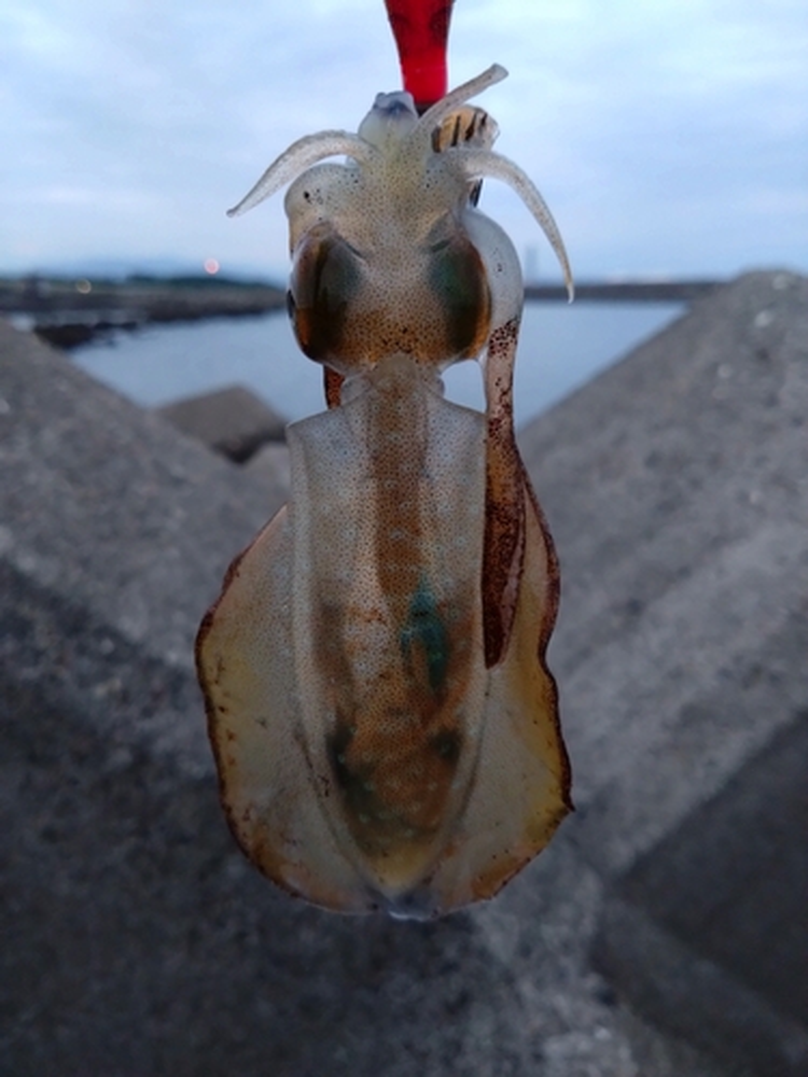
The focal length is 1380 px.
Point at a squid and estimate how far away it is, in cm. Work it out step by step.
Position in the image: (397, 543)
Endpoints: (384, 905), (410, 98)
Span in pixels = √((410 - 384)² + (905 - 98)²) = 807 px
Physical span ≈ 18.0 cm
Depth = focal length × physical span / span in pixels = 1380 × 18.0 / 807 = 30.8 cm
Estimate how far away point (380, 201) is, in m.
0.286
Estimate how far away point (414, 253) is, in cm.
28.5
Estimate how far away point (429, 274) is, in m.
0.285
